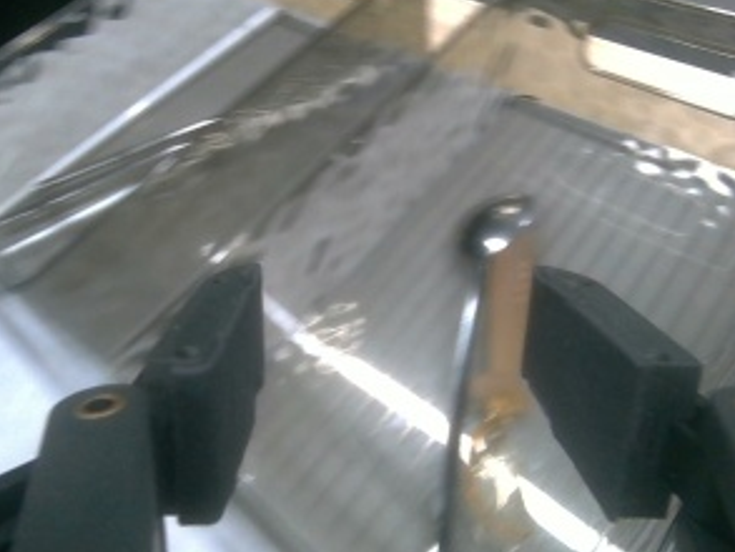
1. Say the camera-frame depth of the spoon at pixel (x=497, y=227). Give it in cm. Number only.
25.1
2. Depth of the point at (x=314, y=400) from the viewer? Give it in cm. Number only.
23.5
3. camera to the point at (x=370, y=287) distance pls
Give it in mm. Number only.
262
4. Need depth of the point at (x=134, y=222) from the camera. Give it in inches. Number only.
8.6
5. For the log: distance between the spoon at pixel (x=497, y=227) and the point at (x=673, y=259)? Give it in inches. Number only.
3.2
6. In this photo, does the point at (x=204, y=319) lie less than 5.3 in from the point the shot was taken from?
yes
